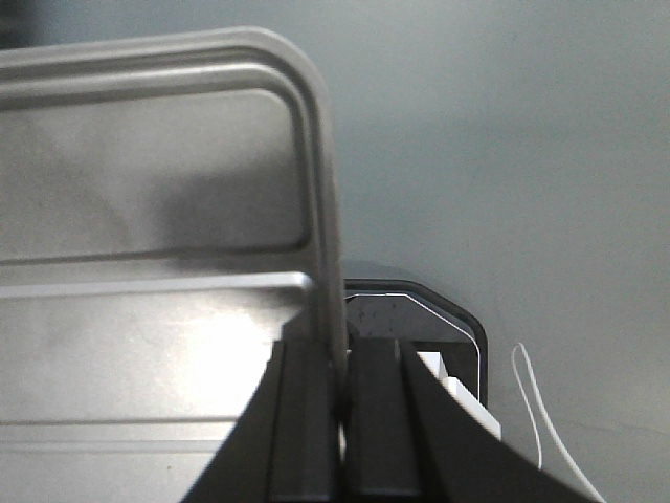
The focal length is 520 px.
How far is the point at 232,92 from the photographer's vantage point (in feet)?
0.350

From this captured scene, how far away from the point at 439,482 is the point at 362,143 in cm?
95.7

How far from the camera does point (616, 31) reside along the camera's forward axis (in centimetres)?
90.5

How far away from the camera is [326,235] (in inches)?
5.02

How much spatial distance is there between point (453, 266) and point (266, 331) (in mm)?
926

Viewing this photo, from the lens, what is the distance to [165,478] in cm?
14.7

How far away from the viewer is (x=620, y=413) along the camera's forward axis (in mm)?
1039

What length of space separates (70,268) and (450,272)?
0.942 meters

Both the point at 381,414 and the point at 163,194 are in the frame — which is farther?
the point at 163,194

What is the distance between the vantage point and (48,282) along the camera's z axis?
12.4cm

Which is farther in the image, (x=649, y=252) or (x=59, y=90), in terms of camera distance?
(x=649, y=252)

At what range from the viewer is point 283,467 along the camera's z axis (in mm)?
79

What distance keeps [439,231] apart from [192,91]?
92.6 centimetres

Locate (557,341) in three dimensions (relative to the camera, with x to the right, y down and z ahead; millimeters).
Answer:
(424, 203, 990)

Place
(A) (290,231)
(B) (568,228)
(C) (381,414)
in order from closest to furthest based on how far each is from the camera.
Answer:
(C) (381,414) → (A) (290,231) → (B) (568,228)

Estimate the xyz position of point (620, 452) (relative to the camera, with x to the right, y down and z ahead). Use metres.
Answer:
(0.583, 0.444, 1.063)

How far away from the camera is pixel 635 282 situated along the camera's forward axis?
38.54 inches

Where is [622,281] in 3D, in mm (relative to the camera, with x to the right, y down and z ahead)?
(541, 88, 980)

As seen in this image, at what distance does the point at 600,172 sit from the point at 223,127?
100.2 centimetres

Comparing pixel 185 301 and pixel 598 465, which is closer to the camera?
pixel 185 301

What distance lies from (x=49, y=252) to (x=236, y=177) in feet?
0.158

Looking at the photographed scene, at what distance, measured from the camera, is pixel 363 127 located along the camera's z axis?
0.996 meters

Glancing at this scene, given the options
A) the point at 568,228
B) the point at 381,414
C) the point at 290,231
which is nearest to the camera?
the point at 381,414
